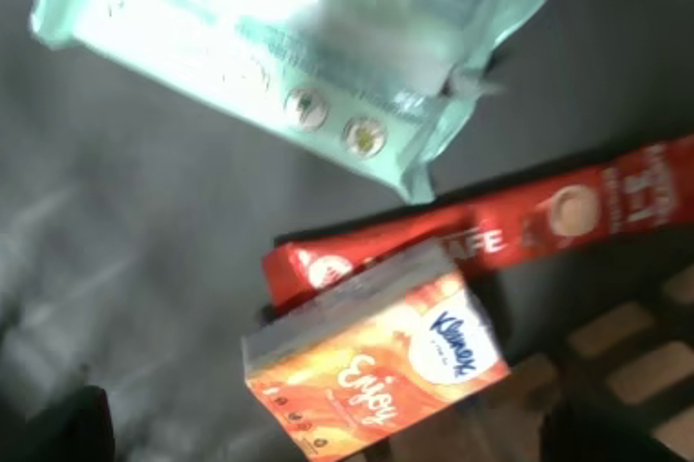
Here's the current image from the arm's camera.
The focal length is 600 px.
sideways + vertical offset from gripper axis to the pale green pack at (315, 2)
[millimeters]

2 millimeters left, 52 millimeters up

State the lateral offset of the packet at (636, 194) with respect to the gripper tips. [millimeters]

109 millimeters right

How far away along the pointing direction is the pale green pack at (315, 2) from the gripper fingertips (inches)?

about 4.2 inches

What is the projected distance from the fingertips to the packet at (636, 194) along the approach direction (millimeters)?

about 116 millimeters

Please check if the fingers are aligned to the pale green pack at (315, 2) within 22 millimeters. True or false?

false

